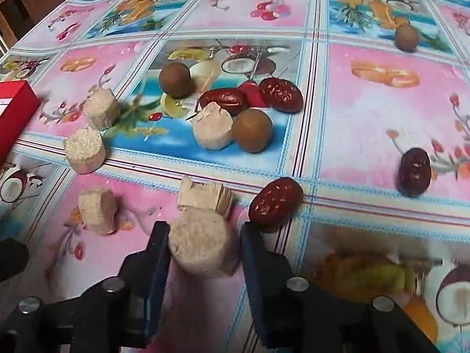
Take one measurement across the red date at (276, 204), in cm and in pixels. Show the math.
True span ≈ 1.9 cm
Endpoints: (261, 189), (291, 219)
Apparent span = sqrt((291 - 261)^2 + (219 - 189)^2) = 42 px
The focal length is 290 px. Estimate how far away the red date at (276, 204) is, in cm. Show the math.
Depth = focal length * true span / apparent span = 290 * 1.9 / 42 = 13.1 cm
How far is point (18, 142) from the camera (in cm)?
22.1
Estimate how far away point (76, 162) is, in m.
0.171
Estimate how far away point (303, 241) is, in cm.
12.2
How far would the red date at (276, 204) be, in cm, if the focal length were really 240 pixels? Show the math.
Depth = focal length * true span / apparent span = 240 * 1.9 / 42 = 10.9 cm
